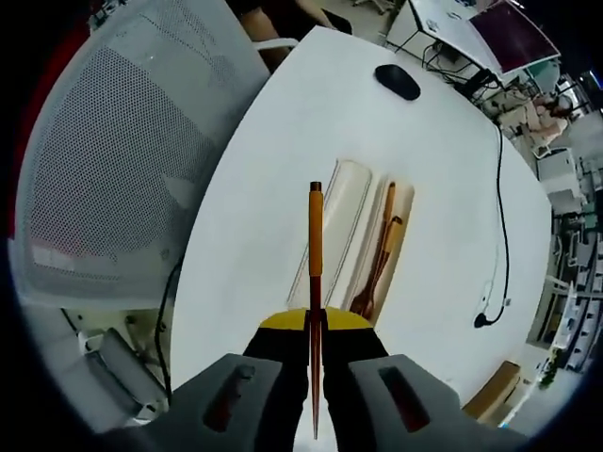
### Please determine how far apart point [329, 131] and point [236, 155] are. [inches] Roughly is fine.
From point [329, 131] to point [236, 155] it is 6 inches.

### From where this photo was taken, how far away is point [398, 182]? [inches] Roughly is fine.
Point [398, 182] has a depth from the camera of 11 inches.

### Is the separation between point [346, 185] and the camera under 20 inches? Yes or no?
yes

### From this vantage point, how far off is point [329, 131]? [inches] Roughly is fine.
The photo places point [329, 131] at a depth of 11 inches.

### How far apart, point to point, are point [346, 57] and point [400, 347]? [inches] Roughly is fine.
Measured in 3D, the distance from point [346, 57] to point [400, 347] is 22 inches.

